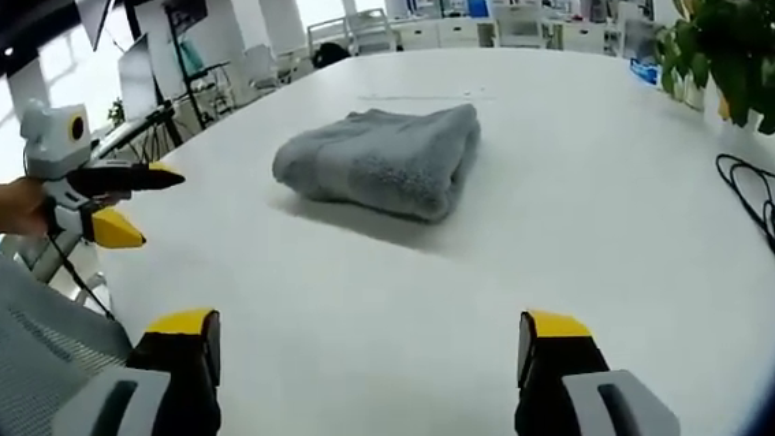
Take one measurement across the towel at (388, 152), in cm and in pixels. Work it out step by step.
Real size: about 19.8 cm
Edges: (297, 134), (470, 168)
Size in pixels = sqrt((470 - 297)^2 + (168 - 134)^2) = 176 px
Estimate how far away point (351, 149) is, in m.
0.270
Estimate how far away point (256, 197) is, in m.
0.352
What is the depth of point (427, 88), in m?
0.575
